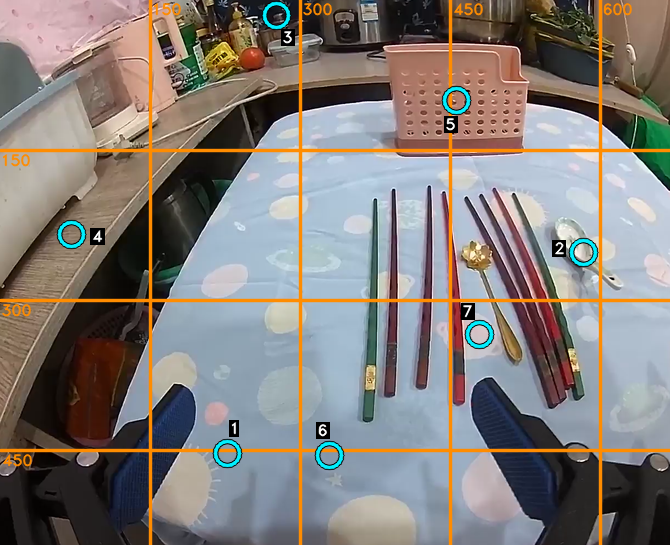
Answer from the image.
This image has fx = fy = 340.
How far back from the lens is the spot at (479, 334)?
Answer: 23.5 centimetres
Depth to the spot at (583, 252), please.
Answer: 26.6 centimetres
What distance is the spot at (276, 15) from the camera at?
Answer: 91.6 centimetres
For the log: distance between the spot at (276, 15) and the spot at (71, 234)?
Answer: 104.8 centimetres
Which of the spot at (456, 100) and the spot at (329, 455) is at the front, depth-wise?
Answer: the spot at (329, 455)
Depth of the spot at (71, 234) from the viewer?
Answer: 31.5 centimetres
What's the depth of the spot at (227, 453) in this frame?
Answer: 20.0 centimetres
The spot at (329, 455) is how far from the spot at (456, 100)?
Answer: 40.3 centimetres
